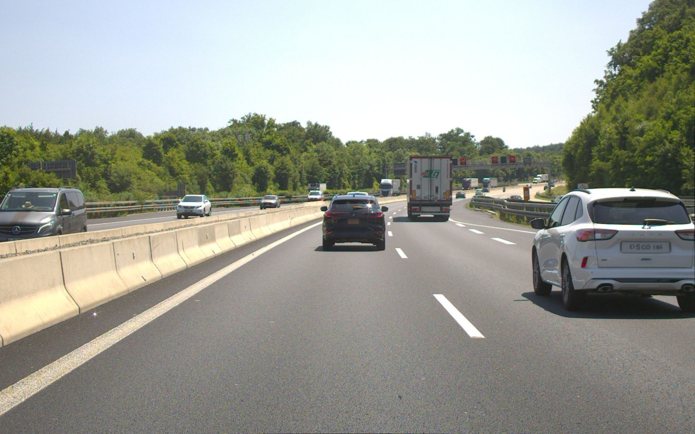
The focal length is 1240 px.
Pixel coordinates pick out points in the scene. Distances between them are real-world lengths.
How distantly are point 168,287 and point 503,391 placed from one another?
1153 cm

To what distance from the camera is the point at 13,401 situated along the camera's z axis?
30.0 feet

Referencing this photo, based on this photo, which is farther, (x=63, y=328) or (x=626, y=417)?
(x=63, y=328)

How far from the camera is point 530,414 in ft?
28.5

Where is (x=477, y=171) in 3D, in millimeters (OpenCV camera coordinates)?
(8006, -2479, 74777)

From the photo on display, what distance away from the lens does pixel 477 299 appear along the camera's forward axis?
18.5 m

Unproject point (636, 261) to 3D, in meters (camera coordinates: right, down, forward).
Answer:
(3.45, 0.57, 14.71)

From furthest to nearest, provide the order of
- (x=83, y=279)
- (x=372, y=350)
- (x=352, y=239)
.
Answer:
(x=352, y=239), (x=83, y=279), (x=372, y=350)

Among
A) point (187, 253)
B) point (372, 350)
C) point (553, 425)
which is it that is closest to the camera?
point (553, 425)

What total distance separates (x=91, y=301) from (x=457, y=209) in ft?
195

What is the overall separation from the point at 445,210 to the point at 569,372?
64.0 metres

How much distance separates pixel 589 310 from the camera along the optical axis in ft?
49.8

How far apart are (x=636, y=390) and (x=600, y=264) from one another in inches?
210

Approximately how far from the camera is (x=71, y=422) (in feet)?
27.1

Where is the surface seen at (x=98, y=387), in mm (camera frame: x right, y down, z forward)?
(-1986, 1394, 9969)

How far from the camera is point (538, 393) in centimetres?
976

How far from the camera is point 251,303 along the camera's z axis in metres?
17.4

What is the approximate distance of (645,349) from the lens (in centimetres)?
1248

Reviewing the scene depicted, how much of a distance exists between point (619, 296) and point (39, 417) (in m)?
8.22

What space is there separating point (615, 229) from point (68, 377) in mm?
7348

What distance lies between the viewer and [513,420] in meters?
8.43

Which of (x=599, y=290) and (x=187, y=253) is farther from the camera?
(x=187, y=253)
